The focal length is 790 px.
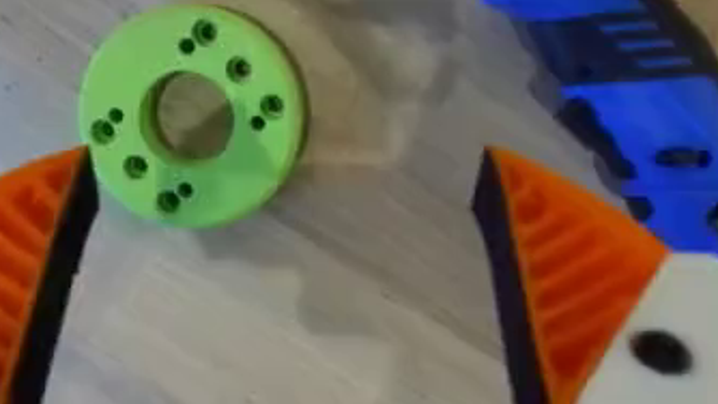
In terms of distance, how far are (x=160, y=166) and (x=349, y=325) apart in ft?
0.342

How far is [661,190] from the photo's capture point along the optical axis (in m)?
0.281

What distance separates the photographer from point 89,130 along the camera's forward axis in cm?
30.2

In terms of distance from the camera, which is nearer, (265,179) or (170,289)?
(265,179)

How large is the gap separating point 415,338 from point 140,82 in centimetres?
15.4

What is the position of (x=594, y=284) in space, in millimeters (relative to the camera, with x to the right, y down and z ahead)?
(40, 14, 142)

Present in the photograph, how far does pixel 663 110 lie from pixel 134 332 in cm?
22.8

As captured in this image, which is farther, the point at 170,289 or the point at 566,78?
the point at 170,289

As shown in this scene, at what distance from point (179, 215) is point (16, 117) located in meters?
0.088

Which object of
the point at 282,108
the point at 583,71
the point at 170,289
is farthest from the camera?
the point at 170,289

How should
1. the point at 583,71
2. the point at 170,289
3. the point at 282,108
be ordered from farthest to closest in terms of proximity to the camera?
the point at 170,289, the point at 282,108, the point at 583,71

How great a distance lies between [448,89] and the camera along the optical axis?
31.5cm

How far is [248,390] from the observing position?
34.6 centimetres

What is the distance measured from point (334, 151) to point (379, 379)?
0.326ft

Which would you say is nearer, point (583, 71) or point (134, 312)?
point (583, 71)

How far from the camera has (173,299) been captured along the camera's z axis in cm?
33.8

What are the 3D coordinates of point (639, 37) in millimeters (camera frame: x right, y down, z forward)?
(93, -55, 271)

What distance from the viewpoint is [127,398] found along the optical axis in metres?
0.349

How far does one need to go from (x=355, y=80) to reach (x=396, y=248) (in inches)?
2.80

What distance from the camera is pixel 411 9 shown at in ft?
1.014

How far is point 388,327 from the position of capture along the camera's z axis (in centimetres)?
33.7

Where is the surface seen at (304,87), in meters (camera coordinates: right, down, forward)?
(-0.022, -0.047, 0.316)

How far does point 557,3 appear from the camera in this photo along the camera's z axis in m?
0.274
